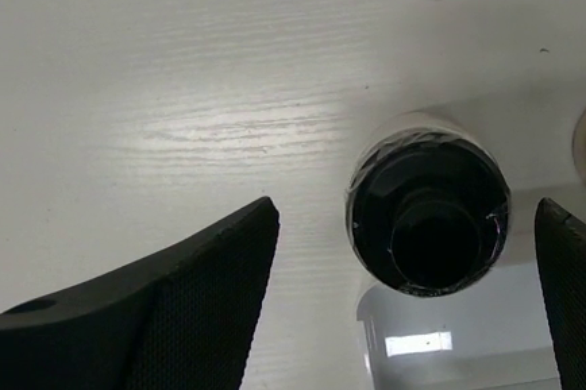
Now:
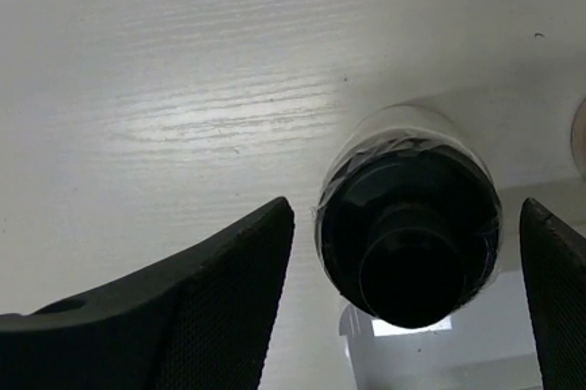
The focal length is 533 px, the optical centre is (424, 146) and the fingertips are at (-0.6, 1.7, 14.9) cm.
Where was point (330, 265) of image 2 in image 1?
[359, 242]
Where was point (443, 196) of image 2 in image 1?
[460, 181]
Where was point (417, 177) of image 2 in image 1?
[436, 168]
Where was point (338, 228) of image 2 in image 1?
[365, 211]
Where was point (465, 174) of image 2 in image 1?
[479, 164]
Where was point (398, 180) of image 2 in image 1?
[419, 170]
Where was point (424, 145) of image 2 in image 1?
[444, 138]
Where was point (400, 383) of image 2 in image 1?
[409, 374]
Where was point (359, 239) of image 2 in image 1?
[384, 219]
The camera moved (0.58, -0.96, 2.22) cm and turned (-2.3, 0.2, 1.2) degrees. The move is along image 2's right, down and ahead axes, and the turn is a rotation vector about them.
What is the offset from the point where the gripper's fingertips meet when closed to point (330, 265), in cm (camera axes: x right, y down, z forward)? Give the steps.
Match in image 1: (359, 242)
Lens distortion: small
With the camera's turn undone = (359, 242) rotated by (2.3, -0.2, -1.2) degrees = (359, 221)
Parallax in y = 221 − 265 = -44 px
Pixels from centre = 221 − 146 = 75 px
Depth = (focal length × move down − pixels from centre × move ahead) / parallax = (533 × (-0.96) − 75 × 2.22) / (-44) = (-511.68 − 166.5) / (-44) = -678.18 / (-44) = 15.4 cm
Right of the camera = (x − centre x) × depth / focal length = (330 − 424) × 15.4 / 533 = -2.7 cm
Down from the camera = (y − centre y) × depth / focal length = (265 − 146) × 15.4 / 533 = 3.4 cm
From the fingertips = (right, down, depth) − fingertips = (-2.7, 3.4, 15.4) − (-0.6, 1.7, 14.9) = (-2.1, 1.7, 0.5) cm
Would closing now pinch that exact spot? maybe
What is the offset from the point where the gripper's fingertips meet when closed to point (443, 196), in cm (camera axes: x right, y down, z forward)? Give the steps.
Match in image 1: (460, 181)
Lens distortion: small
With the camera's turn undone = (460, 181) rotated by (2.3, -0.2, -1.2) degrees = (459, 159)
Parallax in y = 159 − 196 = -37 px
Pixels from centre = 159 − 146 = 13 px
Depth = (focal length × move down − pixels from centre × move ahead) / parallax = (533 × (-0.96) − 13 × 2.22) / (-37) = (-511.68 − 28.86) / (-37) = -540.54 / (-37) = 14.6 cm
Right of the camera = (x − centre x) × depth / focal length = (443 − 424) × 14.6 / 533 = 0.5 cm
Down from the camera = (y − centre y) × depth / focal length = (196 − 146) × 14.6 / 533 = 1.4 cm
From the fingertips = (right, down, depth) − fingertips = (0.5, 1.4, 14.6) − (-0.6, 1.7, 14.9) = (1.1, -0.3, -0.3) cm
Would closing now pinch that exact spot? yes
